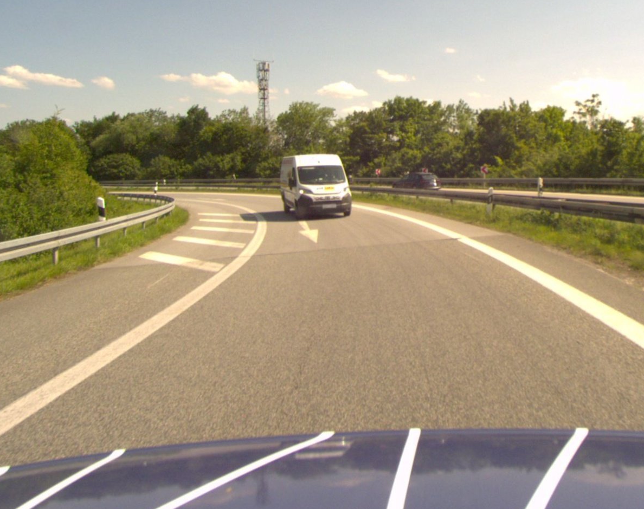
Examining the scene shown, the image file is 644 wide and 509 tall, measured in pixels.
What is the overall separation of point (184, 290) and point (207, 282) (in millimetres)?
427

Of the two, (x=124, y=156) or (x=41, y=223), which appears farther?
(x=124, y=156)

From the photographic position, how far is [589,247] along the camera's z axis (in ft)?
28.1

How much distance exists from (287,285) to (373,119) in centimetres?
5204

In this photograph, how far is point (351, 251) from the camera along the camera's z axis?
11104 mm

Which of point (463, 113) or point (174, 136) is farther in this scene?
point (174, 136)

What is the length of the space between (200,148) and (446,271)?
74672 millimetres

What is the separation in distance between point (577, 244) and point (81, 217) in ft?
56.1

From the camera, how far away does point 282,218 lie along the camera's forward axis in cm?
2092

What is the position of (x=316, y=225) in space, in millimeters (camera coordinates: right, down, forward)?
(-16, -1031, 17310)

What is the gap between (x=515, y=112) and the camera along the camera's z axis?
38.3 m

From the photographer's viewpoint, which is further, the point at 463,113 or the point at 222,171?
the point at 222,171

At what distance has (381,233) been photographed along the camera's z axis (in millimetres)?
13875

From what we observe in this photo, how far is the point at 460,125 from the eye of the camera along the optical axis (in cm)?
4907

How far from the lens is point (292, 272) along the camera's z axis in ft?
30.4

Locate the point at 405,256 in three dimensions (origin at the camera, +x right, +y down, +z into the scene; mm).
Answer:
(1742, 46, 9898)

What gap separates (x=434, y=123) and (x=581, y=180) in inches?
1326

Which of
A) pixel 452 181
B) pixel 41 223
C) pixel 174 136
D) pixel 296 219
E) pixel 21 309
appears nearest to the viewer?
pixel 21 309

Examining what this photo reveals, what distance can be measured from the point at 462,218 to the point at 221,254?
788cm

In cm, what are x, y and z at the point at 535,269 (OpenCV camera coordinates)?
(356, 28, 777)

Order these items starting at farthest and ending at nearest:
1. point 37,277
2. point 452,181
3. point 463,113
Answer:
point 463,113 → point 452,181 → point 37,277

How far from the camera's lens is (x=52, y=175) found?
64.0 ft

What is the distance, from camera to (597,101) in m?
34.8
